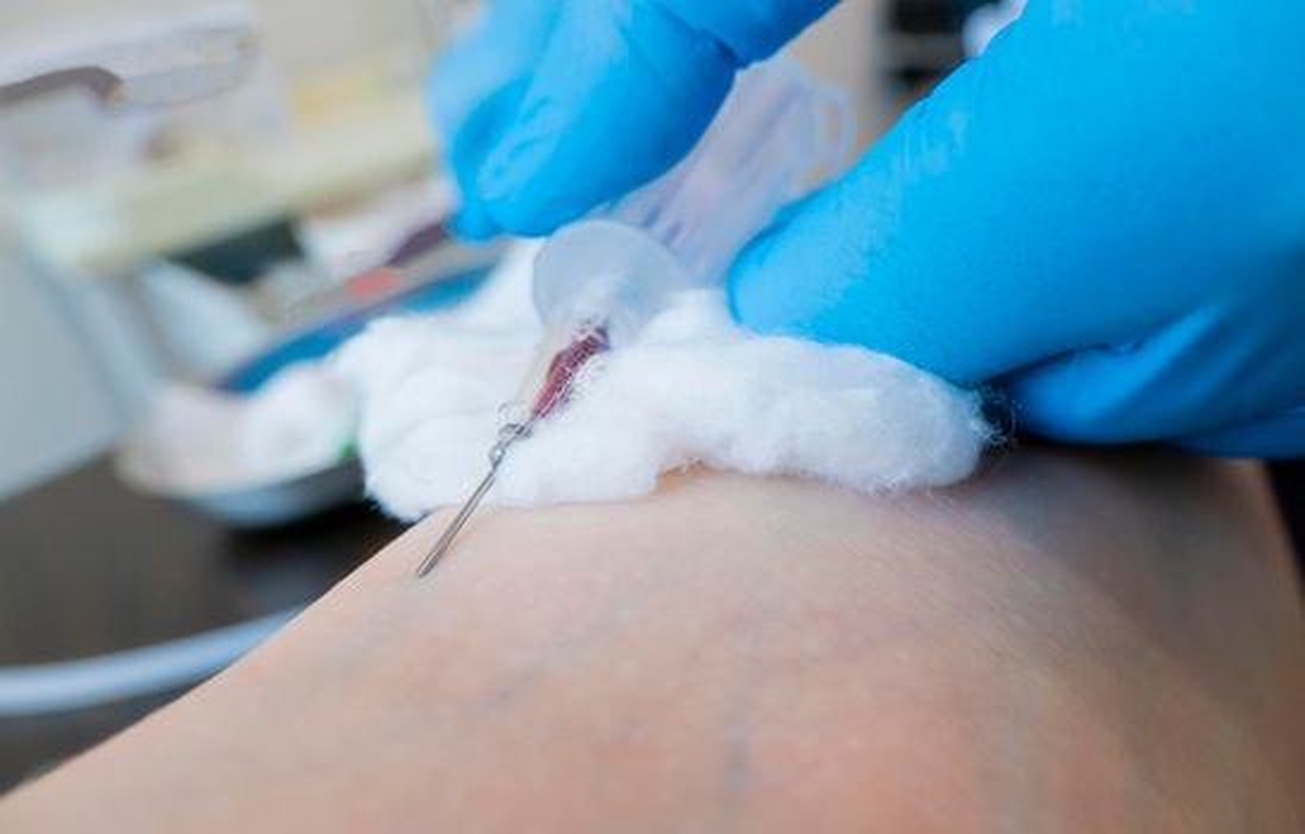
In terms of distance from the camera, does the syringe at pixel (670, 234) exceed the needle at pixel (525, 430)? Yep.
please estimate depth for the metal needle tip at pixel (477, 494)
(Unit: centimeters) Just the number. 17.0
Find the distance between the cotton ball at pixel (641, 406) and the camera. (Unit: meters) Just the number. 0.170
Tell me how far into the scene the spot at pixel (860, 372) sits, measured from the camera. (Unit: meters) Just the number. 0.177
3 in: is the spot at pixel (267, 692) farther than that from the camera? Yep.
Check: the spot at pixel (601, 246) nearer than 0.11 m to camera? Nope.
